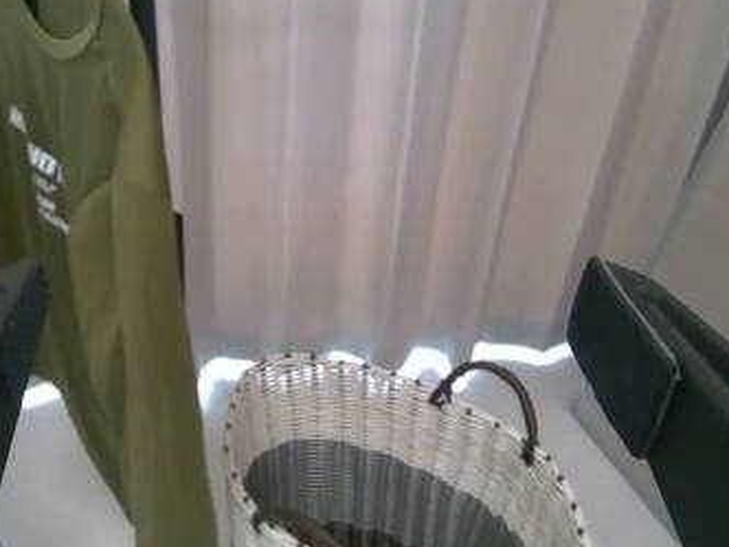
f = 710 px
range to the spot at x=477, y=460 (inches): 37.5
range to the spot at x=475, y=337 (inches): 69.5
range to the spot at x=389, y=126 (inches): 54.2
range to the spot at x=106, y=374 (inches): 21.5
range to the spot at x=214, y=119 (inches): 51.0
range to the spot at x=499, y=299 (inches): 68.6
